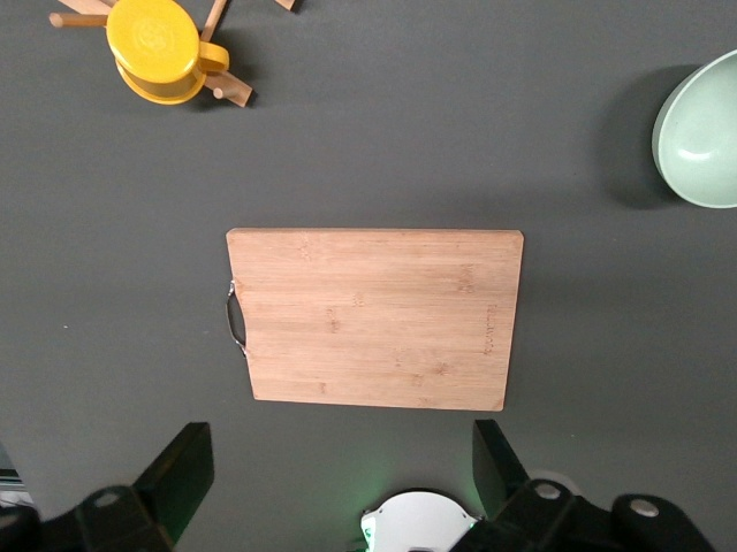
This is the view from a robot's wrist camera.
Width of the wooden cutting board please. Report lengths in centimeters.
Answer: 32.4
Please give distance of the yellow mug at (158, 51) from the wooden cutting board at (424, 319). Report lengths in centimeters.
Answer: 36.9
